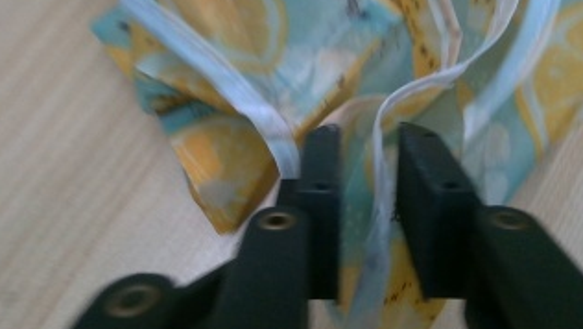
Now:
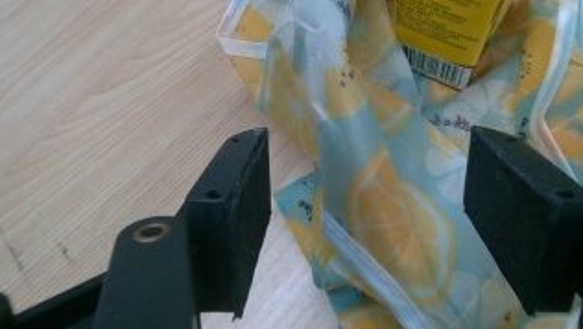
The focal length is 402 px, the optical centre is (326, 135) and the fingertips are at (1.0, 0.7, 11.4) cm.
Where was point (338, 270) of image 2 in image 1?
[156, 72]
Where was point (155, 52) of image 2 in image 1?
out of view
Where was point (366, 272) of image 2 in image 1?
[177, 43]
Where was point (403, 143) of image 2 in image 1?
out of view
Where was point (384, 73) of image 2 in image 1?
out of view
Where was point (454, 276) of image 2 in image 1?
[285, 49]
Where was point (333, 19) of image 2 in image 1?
out of view
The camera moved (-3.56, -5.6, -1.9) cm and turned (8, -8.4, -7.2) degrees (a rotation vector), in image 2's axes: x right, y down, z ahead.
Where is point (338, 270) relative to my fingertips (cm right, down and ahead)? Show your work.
Same point in image 1: (156, 72)
Lens distortion: small
Without the rotation = (156, 72) rotated by (-8, 8.4, 7.2) degrees = (229, 114)
Disparity in y = 114 − 270 = -156 px
Pixels from centre = 114 − 135 = -21 px
Depth = (focal length × move down − pixels from centre × move ahead) / disparity = (402 × (-5.6) − (-21) × (-1.9)) / (-156) = (-2251.2 − 39.9) / (-156) = -2291.1 / (-156) = 14.7 cm
Right of the camera = (x − centre x) × depth / focal length = (338 − 326) × 14.7 / 402 = 0.4 cm
Down from the camera = (y − centre y) × depth / focal length = (270 − 135) × 14.7 / 402 = 4.9 cm
From the fingertips = (right, down, depth) − fingertips = (0.4, 4.9, 14.7) − (1.0, 0.7, 11.4) = (-0.6, 4.2, 3.3) cm
Is that point where the fingertips would close? no
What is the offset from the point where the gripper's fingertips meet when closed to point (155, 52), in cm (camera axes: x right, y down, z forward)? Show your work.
Same point in image 1: out of view, so can't triangulate
Depth ≈ 23.9 cm
Right of the camera = (x − centre x) × depth / focal length = (155 − 326) × 23.9 / 402 = -10.2 cm
Down from the camera = (y − centre y) × depth / focal length = (52 − 135) × 23.9 / 402 = -4.9 cm
From the fingertips = (right, down, depth) − fingertips = (-10.2, -4.9, 23.9) − (1.0, 0.7, 11.4) = (-11.2, -5.6, 12.5) cm
Is that point where the fingertips would close? no
